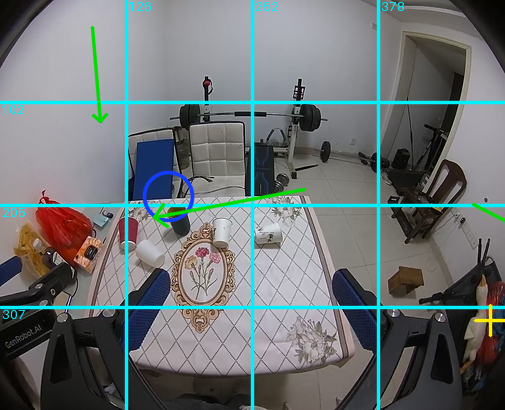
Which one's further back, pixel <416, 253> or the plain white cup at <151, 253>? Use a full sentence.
Of pixel <416, 253> and the plain white cup at <151, 253>, the one with the larger depth is pixel <416, 253>.
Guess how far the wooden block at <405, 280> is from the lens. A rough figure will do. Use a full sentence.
The camera depth at the wooden block at <405, 280> is 1082mm.
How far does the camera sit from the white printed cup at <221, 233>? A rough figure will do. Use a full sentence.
The depth of the white printed cup at <221, 233> is 655mm.
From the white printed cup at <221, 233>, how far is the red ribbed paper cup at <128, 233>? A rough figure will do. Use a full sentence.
The distance separating the white printed cup at <221, 233> and the red ribbed paper cup at <128, 233> is roughly 363mm.
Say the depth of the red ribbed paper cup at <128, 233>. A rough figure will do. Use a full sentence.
Along the camera's viewing axis, the red ribbed paper cup at <128, 233> is 625mm out.
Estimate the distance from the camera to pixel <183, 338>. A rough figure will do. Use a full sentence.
The range from the camera to pixel <183, 338> is 454mm.
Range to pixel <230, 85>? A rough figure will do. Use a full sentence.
From the lens, pixel <230, 85> is about 1879mm away.
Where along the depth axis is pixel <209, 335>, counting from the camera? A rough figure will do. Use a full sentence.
The distance between the lens and pixel <209, 335> is 466mm.
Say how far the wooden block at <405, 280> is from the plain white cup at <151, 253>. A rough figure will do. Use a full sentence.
The direct distance between the wooden block at <405, 280> and the plain white cup at <151, 253> works out to 1649mm.
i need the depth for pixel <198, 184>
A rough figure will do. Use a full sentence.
From where the picture was taken, pixel <198, 184> is about 1395mm away.
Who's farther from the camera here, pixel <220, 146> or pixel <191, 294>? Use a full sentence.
Of the two, pixel <220, 146> and pixel <191, 294>, the farther is pixel <220, 146>.
